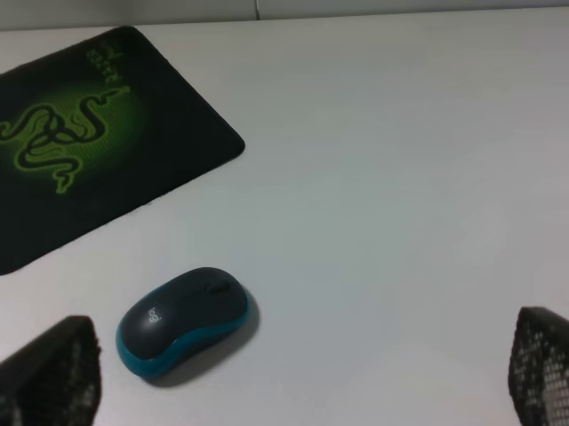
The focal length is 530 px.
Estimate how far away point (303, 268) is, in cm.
43.1
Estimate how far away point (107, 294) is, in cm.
43.1
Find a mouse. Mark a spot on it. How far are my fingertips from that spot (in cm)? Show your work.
Where the fingertips would meet: at (303, 353), depth ≈ 12.0 cm
Mouse: at (200, 306), depth ≈ 37.8 cm
Forward = object depth - fingertip depth = 37.8 - 12.0 = 25.8 cm
Right of the fingertips ≈ -6.3 cm
Down from the fingertips ≈ 3.3 cm
Distance = √(forward² + right² + down²) = √(25.8² + (-6.3)² + 3.3²) = 26.8 cm
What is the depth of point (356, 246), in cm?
44.0
